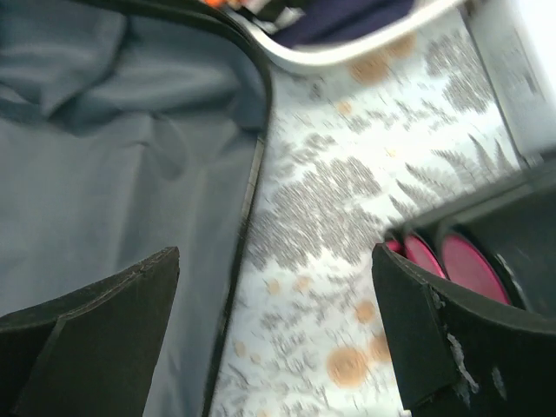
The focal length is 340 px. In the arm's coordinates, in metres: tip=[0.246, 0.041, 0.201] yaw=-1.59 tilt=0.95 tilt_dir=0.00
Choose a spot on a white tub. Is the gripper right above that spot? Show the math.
White tub: at (314, 61)
Spot straight below the gripper: (283, 246)
Offset right in the image ≈ 0.025 m
Offset up in the image ≈ 0.148 m
Image right, in the arm's axes = (cos(yaw), sin(yaw)) = (cos(-1.59), sin(-1.59)) = (-0.019, -1.000)
Image up, in the arm's axes = (-sin(yaw), cos(yaw)) = (1.000, -0.019)
Move = offset right × image right + offset up × image up = 0.025 × (-0.019, -1.000) + 0.148 × (1.000, -0.019) = (0.148, -0.028) m
New position = tip + move = (0.246, 0.041) + (0.148, -0.028) = (0.394, 0.013) m
Length of the move = √(0.148² + (-0.028)²) = 0.151 m
Lined up (within 0.02 m)? 0.151 ≥ 0.02, so no
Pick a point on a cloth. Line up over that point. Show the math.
Cloth: at (361, 156)
Spot straight below the gripper: (283, 246)
Offset right in the image ≈ 0.079 m
Offset up in the image ≈ 0.090 m
Image right, in the arm's axes = (cos(yaw), sin(yaw)) = (cos(-1.59), sin(-1.59)) = (-0.019, -1.000)
Image up, in the arm's axes = (-sin(yaw), cos(yaw)) = (1.000, -0.019)
Move = offset right × image right + offset up × image up = 0.079 × (-0.019, -1.000) + 0.090 × (1.000, -0.019) = (0.088, -0.081) m
New position = tip + move = (0.246, 0.041) + (0.088, -0.081) = (0.334, -0.040) m
Length of the move = √(0.088² + (-0.081)²) = 0.120 m
Lined up before the move (within 0.02 m)? 0.120 ≥ 0.02, so no
